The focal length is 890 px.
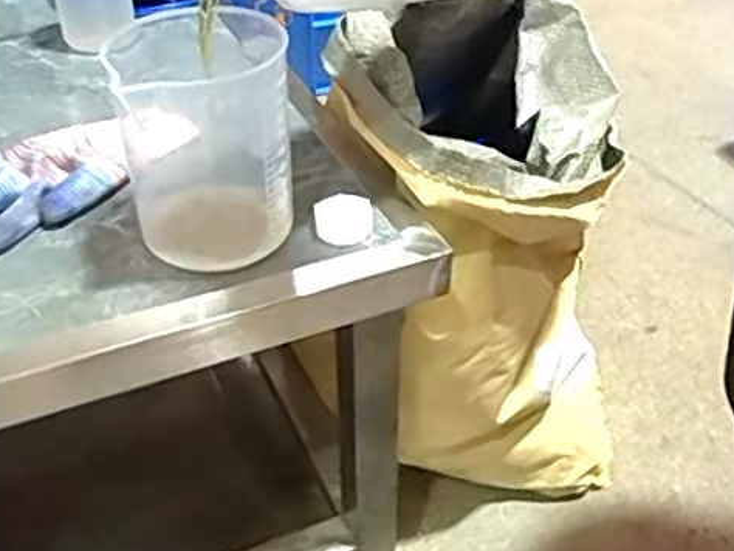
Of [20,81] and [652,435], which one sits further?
[652,435]

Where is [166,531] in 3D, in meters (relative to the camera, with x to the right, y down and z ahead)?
(-0.215, 0.273, 0.963)

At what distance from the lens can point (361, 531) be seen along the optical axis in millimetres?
792

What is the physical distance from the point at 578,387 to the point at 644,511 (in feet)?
0.481

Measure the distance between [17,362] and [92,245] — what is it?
0.362 ft

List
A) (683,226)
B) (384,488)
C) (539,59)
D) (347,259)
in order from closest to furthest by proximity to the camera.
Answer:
1. (347,259)
2. (384,488)
3. (539,59)
4. (683,226)

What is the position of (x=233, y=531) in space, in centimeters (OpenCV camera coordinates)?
(-14.7, 28.0, 99.0)

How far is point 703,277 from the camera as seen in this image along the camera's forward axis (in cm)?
123.9

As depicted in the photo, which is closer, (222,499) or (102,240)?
(102,240)

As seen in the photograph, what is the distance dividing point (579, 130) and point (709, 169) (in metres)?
0.812

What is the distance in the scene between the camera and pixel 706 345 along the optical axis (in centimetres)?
114.7

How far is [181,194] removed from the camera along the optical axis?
62.3cm

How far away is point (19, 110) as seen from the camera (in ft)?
2.443

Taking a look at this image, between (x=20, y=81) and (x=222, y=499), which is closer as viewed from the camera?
(x=20, y=81)

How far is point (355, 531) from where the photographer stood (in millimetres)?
792

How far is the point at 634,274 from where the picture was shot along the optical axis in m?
1.245

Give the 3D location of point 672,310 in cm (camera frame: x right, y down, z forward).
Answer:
(40.5, 4.5, 119.4)

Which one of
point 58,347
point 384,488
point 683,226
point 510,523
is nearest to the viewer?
point 58,347

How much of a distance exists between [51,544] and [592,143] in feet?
2.146

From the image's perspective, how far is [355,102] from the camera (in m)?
0.663

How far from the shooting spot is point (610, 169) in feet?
2.462

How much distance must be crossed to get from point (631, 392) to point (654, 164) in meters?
0.561

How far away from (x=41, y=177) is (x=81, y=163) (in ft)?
0.100
